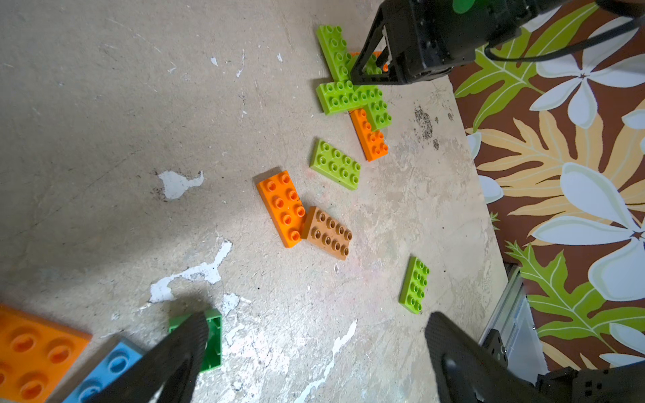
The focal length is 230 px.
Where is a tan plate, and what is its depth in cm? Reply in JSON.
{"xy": [328, 231], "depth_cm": 22.6}
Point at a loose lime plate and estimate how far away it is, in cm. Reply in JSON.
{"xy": [335, 164], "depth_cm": 25.1}
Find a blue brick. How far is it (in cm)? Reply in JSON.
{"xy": [104, 366], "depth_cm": 13.2}
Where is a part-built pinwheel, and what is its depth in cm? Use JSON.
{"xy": [349, 94], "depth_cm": 27.0}
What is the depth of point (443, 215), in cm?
38.8
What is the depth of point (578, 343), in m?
0.499
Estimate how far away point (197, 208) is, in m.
0.180
